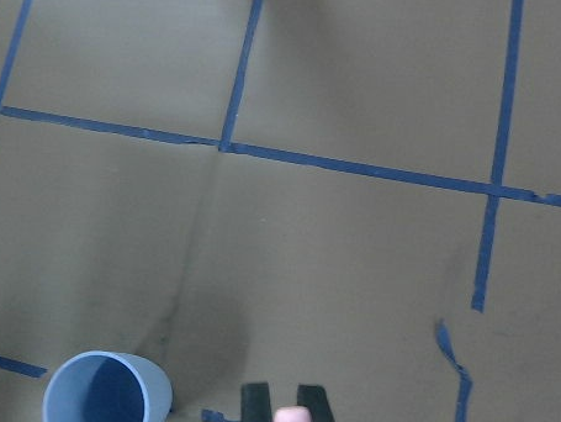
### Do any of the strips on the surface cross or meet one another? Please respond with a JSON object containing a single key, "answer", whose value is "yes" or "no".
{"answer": "yes"}

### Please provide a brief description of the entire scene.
The photo shows a plain greyish surface marked with strips of blue tape that form a rough grid, with some gaps and one crooked piece on the right. A light blue cup is partly visible near the lower-left corner. At the bottom edge, dark gripper fingers appear beside a small pinkish-white object or tip.

### is the camera less than 80 cm away from the cup located at (100, 410)
Yep

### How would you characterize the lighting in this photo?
Rather dim, with soft shadows

